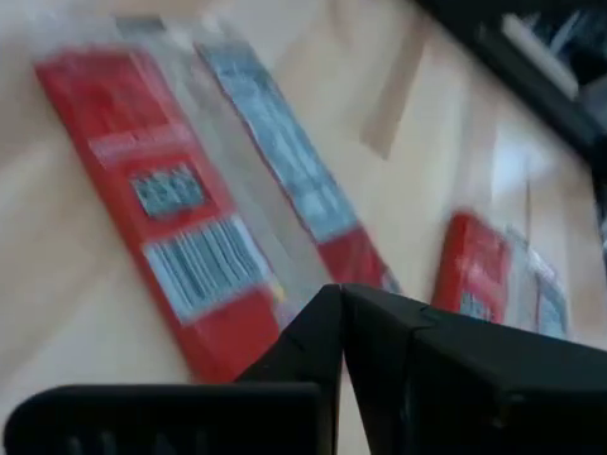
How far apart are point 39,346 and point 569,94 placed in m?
0.50

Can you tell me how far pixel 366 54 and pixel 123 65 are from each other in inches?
6.97

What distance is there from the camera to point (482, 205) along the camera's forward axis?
0.937 feet

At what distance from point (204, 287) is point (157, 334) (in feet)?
0.07

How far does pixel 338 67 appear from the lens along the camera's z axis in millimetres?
266

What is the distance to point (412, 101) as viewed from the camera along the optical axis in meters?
0.30

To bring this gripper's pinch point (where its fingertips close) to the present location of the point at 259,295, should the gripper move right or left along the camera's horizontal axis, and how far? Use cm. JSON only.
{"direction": "left", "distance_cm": 2.6}

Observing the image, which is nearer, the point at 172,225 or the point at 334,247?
the point at 172,225

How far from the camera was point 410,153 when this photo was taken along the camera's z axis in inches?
10.51

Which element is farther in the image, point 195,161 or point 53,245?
point 195,161

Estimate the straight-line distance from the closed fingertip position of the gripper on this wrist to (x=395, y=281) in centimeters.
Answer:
10.2

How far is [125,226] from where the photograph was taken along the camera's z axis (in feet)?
0.47

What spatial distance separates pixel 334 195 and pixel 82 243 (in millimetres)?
113

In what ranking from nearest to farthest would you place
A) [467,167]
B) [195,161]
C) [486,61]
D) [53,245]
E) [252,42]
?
1. [53,245]
2. [195,161]
3. [252,42]
4. [467,167]
5. [486,61]

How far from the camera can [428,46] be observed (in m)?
0.35

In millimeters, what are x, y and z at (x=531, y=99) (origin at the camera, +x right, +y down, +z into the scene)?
(223, -125, 399)

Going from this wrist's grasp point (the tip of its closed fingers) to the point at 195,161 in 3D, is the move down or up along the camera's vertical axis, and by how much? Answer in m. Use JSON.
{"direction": "up", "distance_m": 0.047}

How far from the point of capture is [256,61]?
22.5 centimetres

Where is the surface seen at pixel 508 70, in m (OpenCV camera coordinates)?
(0.195, -0.149, 0.388)

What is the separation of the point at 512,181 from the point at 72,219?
1.022 ft

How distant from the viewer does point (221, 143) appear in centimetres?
18.2

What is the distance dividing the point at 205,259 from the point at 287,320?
1.49 inches

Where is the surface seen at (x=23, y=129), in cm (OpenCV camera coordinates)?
(-9.9, -3.5, 14.4)

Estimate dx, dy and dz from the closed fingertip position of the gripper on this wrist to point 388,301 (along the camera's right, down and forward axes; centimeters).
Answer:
(0.9, -0.4, -2.1)

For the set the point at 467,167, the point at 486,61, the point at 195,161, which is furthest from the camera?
the point at 486,61

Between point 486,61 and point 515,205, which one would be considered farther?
point 486,61

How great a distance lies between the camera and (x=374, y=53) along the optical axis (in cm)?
30.0
